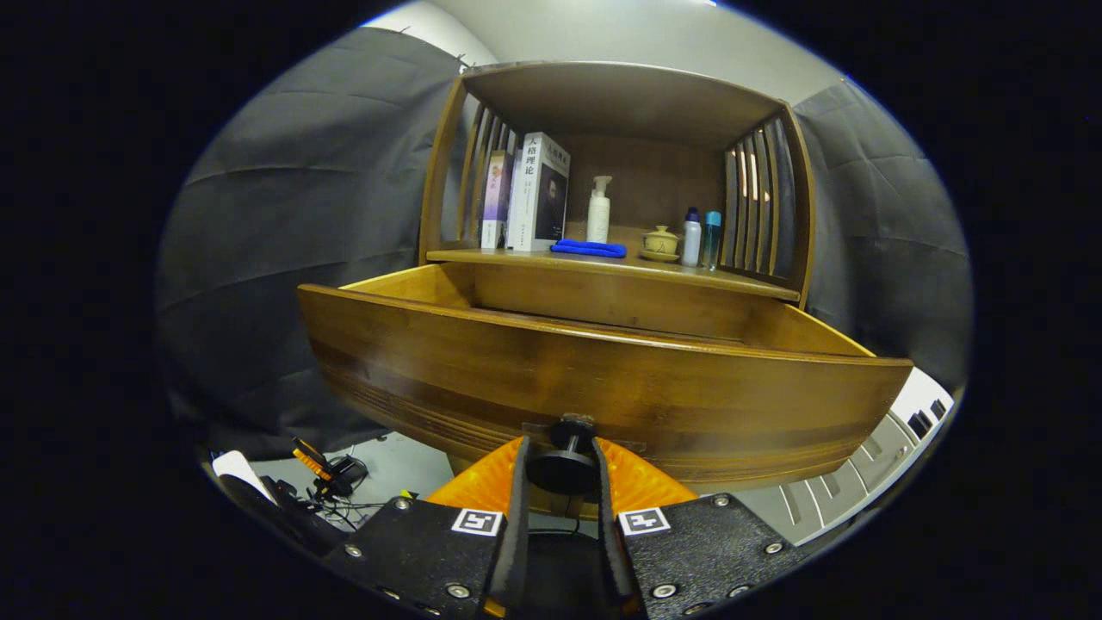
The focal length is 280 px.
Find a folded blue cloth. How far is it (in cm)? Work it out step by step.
Position in the image: (590, 249)
Endpoints: (554, 245), (626, 251)
Apparent span = √((626 − 554)² + (251 − 245)²) = 72 px
Real span ≈ 12.9 cm
Distance = focal length × real span ÷ apparent span = 280 × 12.9 ÷ 72 = 50.2 cm
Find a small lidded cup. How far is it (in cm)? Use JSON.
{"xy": [661, 242], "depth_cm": 48.1}
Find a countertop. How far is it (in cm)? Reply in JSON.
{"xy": [740, 280], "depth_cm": 31.2}
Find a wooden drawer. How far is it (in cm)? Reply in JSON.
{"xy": [603, 379], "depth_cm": 12.6}
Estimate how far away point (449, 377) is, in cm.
14.5
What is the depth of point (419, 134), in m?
0.74
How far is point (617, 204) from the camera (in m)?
0.58
